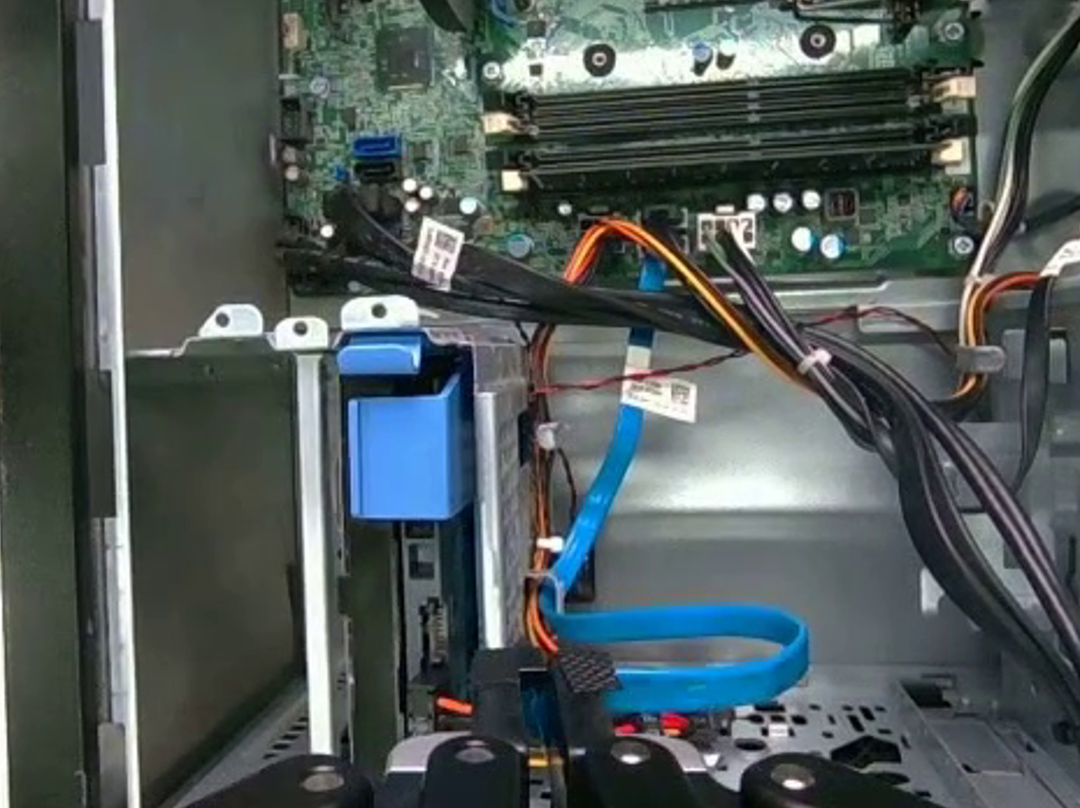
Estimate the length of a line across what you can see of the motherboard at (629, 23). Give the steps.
True size ≈ 24.6 cm
Endpoints: (282, 23), (978, 23)
Size in pixels = 978 - 282 = 696 px
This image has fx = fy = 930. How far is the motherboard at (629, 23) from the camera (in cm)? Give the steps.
Distance from the camera = focal length * true size / size in pixels = 930 * 24.6 / 696 = 32.9 cm
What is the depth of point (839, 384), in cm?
26.1
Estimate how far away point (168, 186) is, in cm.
25.5
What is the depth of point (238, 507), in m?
0.304
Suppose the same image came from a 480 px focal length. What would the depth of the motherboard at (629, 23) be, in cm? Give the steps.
Distance from the camera = focal length * true size / size in pixels = 480 * 24.6 / 696 = 17.0 cm
